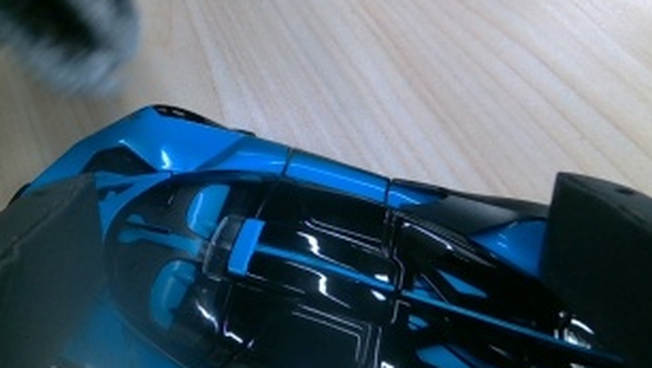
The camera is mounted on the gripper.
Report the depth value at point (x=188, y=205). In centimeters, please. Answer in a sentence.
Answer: From where the picture was taken, point (x=188, y=205) is about 10.2 centimeters away.
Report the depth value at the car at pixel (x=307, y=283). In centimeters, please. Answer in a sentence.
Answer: From where the picture was taken, the car at pixel (x=307, y=283) is about 8.4 centimeters away.
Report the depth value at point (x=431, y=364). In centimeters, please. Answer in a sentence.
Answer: From where the picture was taken, point (x=431, y=364) is about 8.4 centimeters away.
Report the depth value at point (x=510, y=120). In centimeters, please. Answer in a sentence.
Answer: From where the picture was taken, point (x=510, y=120) is about 15.2 centimeters away.
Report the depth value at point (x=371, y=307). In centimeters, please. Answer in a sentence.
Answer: From where the picture was taken, point (x=371, y=307) is about 8.4 centimeters away.
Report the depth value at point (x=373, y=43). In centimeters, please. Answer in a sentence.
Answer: From where the picture was taken, point (x=373, y=43) is about 16.4 centimeters away.
